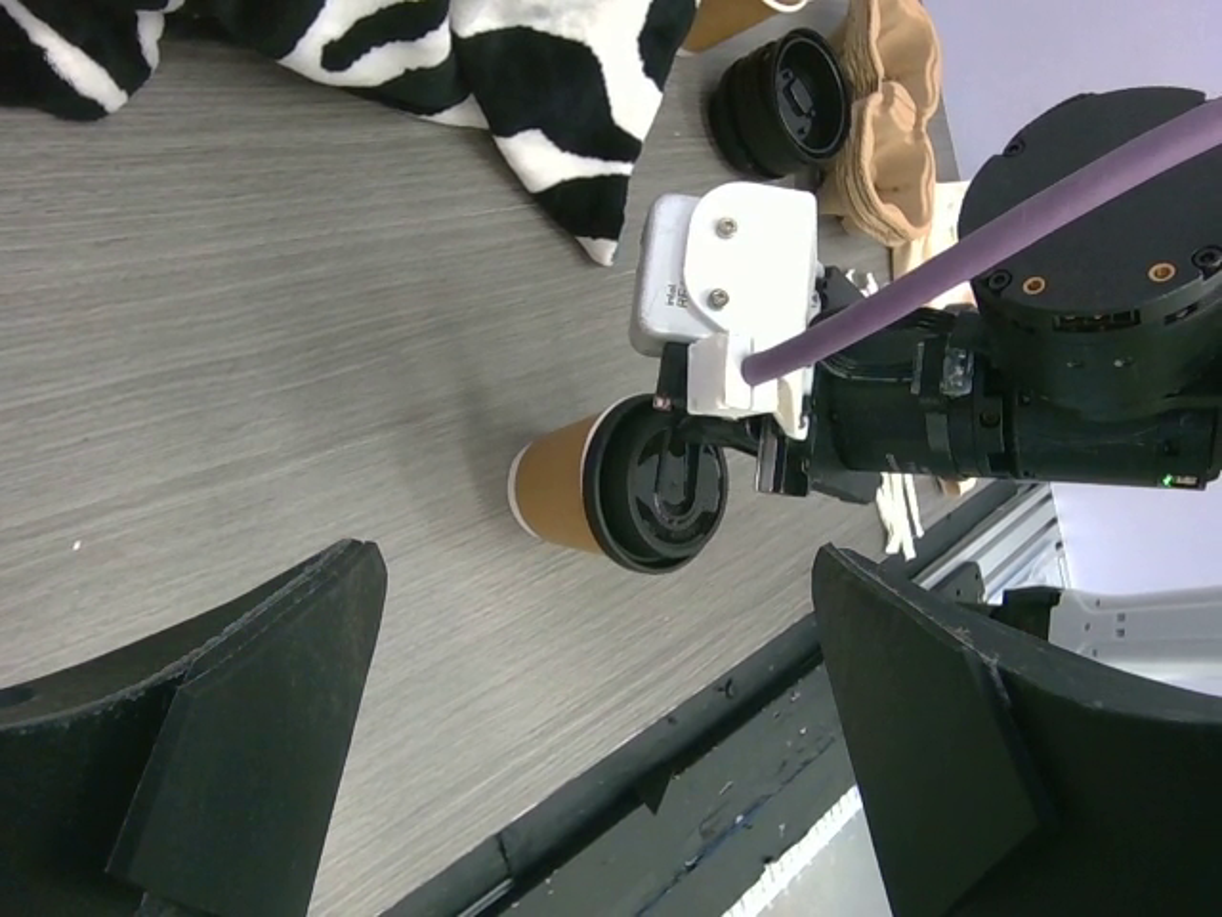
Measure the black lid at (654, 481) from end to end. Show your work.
Real size: about 6.4 cm
Edges: (604, 549), (683, 444)
Apparent size = sqrt((683 - 604)^2 + (549 - 444)^2) = 131 px
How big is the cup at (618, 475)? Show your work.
Real size: about 11.1 cm
Edges: (528, 445), (724, 511)
Apparent size = sqrt((724 - 528)^2 + (511 - 445)^2) = 207 px
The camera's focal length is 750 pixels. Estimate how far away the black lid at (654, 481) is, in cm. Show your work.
Distance = focal length * real size / apparent size = 750 * 6.4 / 131 = 36.6 cm
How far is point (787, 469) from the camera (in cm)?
24.5
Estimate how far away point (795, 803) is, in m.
0.56
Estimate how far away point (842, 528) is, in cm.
62.1
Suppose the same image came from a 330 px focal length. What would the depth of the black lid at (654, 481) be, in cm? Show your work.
Distance = focal length * real size / apparent size = 330 * 6.4 / 131 = 16.1 cm
